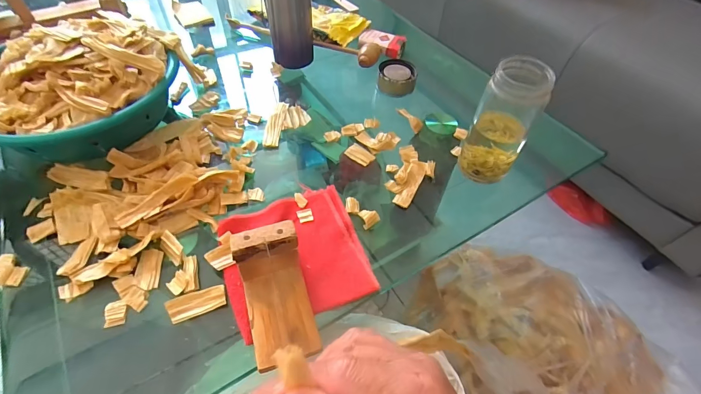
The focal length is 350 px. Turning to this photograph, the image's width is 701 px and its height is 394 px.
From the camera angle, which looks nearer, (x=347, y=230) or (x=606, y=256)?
(x=347, y=230)

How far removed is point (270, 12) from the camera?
57.1 centimetres

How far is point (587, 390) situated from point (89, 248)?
77.7 cm

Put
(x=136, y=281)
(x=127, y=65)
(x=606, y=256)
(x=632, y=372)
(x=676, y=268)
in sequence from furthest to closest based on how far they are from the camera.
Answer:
(x=606, y=256), (x=676, y=268), (x=632, y=372), (x=127, y=65), (x=136, y=281)

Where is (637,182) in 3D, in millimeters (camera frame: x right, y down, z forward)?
(657, -33, 795)

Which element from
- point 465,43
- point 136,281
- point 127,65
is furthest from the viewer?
point 465,43

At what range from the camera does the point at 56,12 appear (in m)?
0.705

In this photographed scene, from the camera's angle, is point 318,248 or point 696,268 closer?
point 318,248

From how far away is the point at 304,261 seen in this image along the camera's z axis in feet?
1.287

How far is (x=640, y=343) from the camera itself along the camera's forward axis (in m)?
0.721

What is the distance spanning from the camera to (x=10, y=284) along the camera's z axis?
0.364 metres

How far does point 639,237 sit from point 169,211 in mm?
1024

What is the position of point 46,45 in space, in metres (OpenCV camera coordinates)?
(-0.391, -0.195, 0.446)

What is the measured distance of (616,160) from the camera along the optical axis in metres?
0.832

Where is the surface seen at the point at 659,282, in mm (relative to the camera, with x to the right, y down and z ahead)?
(768, 213, 862)

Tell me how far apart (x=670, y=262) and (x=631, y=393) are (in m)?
0.344

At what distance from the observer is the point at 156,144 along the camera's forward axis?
1.521ft

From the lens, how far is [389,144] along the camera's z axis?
0.503 m

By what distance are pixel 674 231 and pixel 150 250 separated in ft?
3.259

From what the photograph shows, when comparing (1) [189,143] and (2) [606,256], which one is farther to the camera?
(2) [606,256]

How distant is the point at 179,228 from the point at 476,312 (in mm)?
590

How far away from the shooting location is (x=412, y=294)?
2.627ft

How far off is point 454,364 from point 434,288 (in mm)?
182
